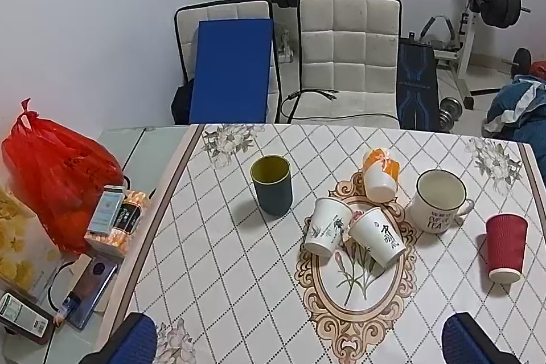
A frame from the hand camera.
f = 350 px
[request] If the white mug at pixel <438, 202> were pushed to the right in the image, would it end up nearer the photo's centre?
a: no
b: yes
[reply] a
[request] Which way, left or right in the camera's view, would the white mug move if kicked on the side turned toward the dark green cup at pixel <271, 174>?
a: left
b: right
[reply] b
[request] Which direction word would guide someone correctly about where the red paper cup at pixel <505, 230> is relative to the dark green cup at pixel <271, 174>, left or right?
a: left
b: right
[reply] b
